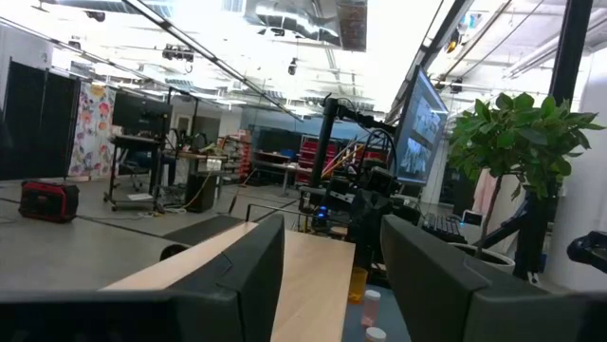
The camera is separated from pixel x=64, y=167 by 156.7 in.
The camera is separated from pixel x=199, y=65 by 181.5 in.
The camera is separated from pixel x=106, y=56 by 176.8 in.
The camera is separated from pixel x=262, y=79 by 182.1 in.
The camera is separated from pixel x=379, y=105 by 184.3 in.
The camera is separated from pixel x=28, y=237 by 87.4 in.
